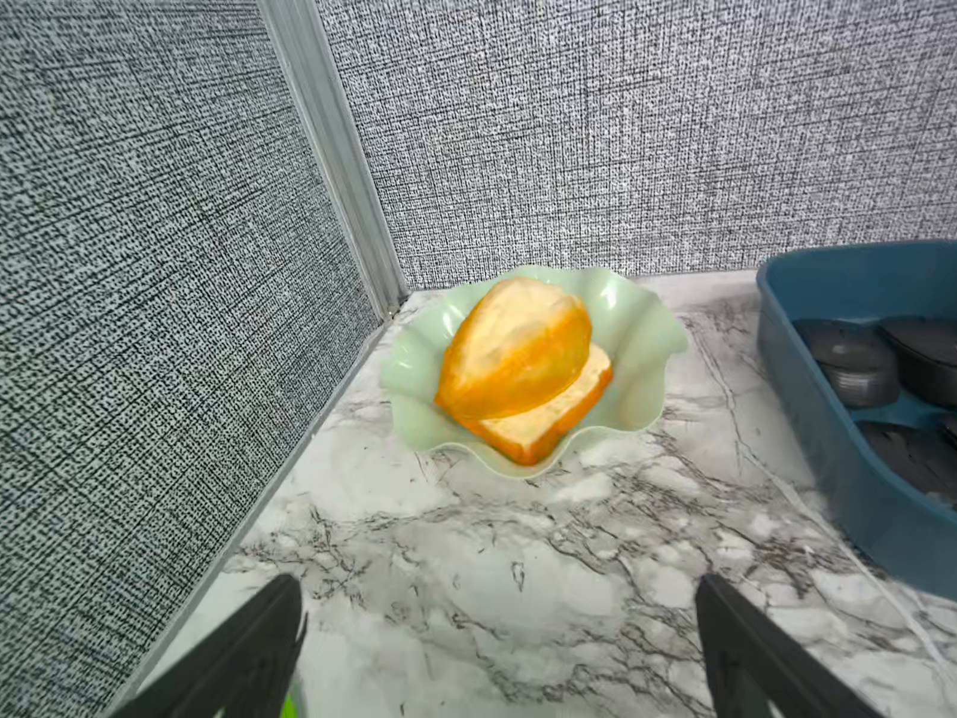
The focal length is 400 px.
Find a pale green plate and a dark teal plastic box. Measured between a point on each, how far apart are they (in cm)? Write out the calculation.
Pale green plate: at (637, 330), depth: about 31.3 cm
Dark teal plastic box: at (956, 557), depth: about 16.4 cm
Offset in the image plane: about 12.4 cm
Depth offset = 31.3 - 16.4 = 14.9 cm
Straight-line distance = sqrt(offset in the image plane^2 + depth offset^2) = sqrt(12.4^2 + 14.9^2) = 19.4 cm
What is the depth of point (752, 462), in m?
0.260
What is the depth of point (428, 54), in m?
0.428
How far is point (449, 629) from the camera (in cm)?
21.8
